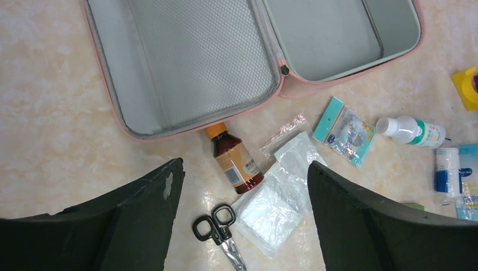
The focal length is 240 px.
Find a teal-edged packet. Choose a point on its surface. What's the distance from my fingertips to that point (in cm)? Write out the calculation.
Where the fingertips would meet: pixel (243, 167), depth ≈ 14.9 cm
Teal-edged packet: pixel (345, 132), depth ≈ 39.3 cm
Ahead = object depth - fingertip depth = 39.3 - 14.9 = 24.4 cm
Right of the fingertips ≈ 16.6 cm
Down from the fingertips ≈ -2.4 cm
Distance = √(ahead² + right² + down²) = √(24.4² + 16.6² + (-2.4)²) = 29.6 cm
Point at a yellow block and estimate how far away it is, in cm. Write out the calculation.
Location: (467, 87)
Edge pixels: (463, 70), (467, 110)
Apparent size = √((467 - 463)² + (110 - 70)²) = 40 px
True size ≈ 7.7 cm
Depth = focal length × true size / apparent size = 240 × 7.7 / 40 = 46.2 cm
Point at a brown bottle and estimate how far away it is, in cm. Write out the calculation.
Location: (235, 159)
Edge pixels: (212, 125), (252, 188)
Apparent size = √((252 - 212)² + (188 - 125)²) = 75 px
True size ≈ 9.8 cm
Depth = focal length × true size / apparent size = 240 × 9.8 / 75 = 31.4 cm
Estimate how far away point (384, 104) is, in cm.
42.0
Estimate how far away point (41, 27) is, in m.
0.321
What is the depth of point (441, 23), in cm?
46.0
